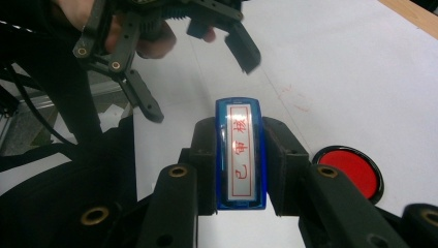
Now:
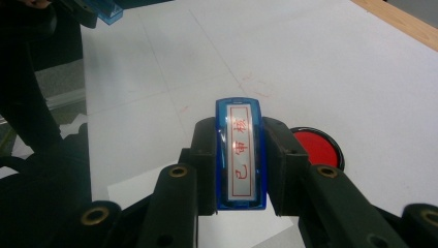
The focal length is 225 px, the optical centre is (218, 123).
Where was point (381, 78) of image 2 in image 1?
[429, 101]
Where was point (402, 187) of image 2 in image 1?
out of view
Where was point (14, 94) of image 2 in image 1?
[68, 87]
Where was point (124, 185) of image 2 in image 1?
hidden
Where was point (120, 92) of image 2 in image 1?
[164, 94]
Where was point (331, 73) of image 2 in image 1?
[373, 92]
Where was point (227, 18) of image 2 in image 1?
[269, 26]
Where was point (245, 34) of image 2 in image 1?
[286, 45]
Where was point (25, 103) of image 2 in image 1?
[75, 96]
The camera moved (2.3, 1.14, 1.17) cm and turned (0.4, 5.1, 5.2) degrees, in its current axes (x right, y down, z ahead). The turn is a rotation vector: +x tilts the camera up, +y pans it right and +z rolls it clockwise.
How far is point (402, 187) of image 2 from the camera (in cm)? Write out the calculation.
In image 1: out of view, so can't triangulate
Depth ≈ 21.4 cm
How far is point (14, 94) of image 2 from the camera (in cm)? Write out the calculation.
In image 1: (68, 87)
Lens distortion: small
Without the rotation = (68, 87) rotated by (-0.4, -5.1, -5.2) degrees = (34, 102)
Parallax in x = 34 - 14 = 20 px
Pixels from centre = 34 - 218 = -184 px
Depth = (focal length · move right - pixels from centre · move ahead) / parallax = (225 · 2.3 - (-184) · 1.17) / 20 = (517.5 - (-215.28)) / 20 = 732.78 / 20 = 36.6 cm
